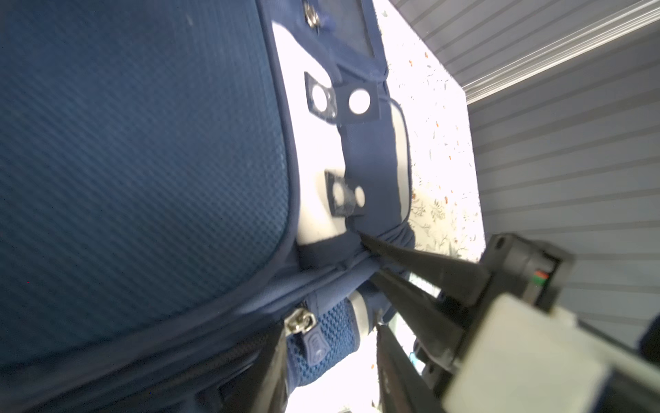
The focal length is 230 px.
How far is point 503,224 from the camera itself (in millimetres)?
601

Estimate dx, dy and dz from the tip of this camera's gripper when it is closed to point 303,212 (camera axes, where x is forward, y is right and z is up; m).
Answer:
(0.015, -0.012, 0.048)

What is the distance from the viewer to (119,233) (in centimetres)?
6.7

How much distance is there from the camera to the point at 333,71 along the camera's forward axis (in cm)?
16.3

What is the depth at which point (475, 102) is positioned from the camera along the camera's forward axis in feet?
2.229

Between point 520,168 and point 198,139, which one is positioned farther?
point 520,168

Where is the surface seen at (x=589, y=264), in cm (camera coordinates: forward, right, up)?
(48.2, 54.0, -11.5)

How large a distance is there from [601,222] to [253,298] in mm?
704

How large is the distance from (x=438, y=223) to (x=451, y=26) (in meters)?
0.412

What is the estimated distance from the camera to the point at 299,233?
0.359ft

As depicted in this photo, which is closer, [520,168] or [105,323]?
[105,323]

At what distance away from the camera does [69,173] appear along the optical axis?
0.061m

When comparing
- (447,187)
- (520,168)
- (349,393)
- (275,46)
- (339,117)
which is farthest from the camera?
(520,168)

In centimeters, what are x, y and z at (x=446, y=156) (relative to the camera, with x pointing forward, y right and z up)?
(49.0, 24.5, 9.7)

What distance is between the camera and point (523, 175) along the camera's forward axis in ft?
1.902

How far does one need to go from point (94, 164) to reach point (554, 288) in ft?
0.595

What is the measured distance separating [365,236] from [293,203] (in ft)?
0.215

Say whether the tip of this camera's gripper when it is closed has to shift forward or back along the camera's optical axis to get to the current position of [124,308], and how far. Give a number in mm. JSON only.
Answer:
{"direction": "back", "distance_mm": 27}

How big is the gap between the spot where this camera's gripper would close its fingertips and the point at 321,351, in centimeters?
2.7

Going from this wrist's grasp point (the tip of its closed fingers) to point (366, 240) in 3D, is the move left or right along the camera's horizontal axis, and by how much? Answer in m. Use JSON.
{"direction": "right", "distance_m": 0.024}

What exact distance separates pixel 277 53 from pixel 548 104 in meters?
0.727

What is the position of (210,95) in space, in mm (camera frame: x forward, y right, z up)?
(87, -45, 39)

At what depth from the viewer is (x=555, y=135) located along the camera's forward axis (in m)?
0.541

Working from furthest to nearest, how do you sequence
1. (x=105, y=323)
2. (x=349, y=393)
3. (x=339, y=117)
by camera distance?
(x=349, y=393)
(x=339, y=117)
(x=105, y=323)

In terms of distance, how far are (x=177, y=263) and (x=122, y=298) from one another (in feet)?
0.050

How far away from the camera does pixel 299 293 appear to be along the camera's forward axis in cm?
10.5

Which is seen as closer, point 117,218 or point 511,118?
point 117,218
